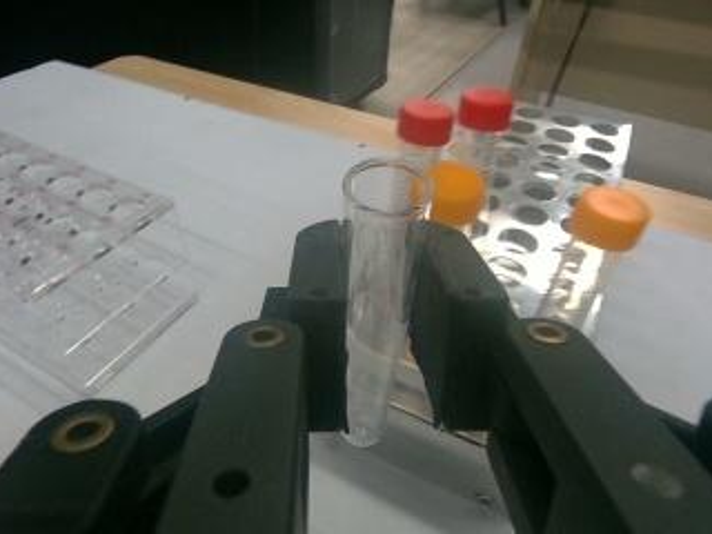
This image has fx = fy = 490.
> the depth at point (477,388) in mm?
Estimated at 82 millimetres.
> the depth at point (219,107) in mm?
Estimated at 477 millimetres.
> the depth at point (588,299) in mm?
Estimated at 168 millimetres.
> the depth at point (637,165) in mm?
Estimated at 1853 millimetres.
